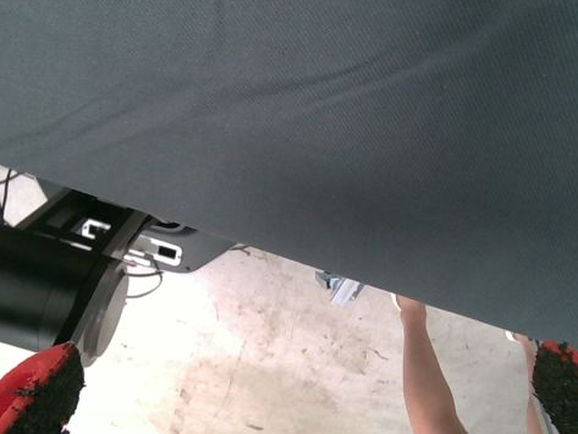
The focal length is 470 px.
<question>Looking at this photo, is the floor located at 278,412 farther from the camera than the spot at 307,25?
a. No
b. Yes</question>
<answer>b.</answer>
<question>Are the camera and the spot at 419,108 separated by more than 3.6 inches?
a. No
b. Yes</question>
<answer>b.</answer>
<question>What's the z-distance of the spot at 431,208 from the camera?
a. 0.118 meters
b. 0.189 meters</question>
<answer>b.</answer>
